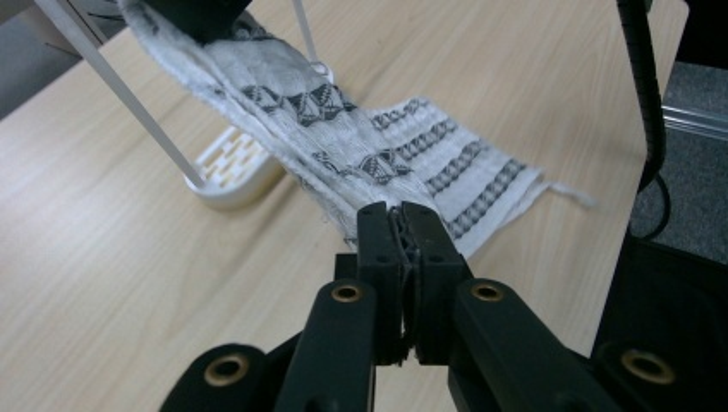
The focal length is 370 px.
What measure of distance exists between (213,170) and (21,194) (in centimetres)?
19.7

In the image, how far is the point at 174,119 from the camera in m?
0.38

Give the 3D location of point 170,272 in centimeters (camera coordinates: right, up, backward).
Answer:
(-14.7, -5.0, -28.3)

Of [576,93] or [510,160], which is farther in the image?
[576,93]

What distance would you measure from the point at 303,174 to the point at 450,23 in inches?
13.68

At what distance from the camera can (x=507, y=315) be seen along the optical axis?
0.212ft

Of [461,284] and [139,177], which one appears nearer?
[461,284]

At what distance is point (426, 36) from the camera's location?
0.39 m

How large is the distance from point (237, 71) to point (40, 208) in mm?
331

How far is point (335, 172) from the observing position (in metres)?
0.13

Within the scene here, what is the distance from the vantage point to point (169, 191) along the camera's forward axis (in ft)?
1.07

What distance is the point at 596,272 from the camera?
0.800 feet

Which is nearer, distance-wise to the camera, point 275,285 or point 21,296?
point 275,285

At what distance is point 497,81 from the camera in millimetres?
346

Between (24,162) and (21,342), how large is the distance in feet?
0.65

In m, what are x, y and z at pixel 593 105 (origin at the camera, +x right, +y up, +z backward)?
(0.196, 0.086, -0.316)

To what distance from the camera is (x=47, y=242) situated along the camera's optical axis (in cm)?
31.2

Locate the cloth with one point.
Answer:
[378,155]
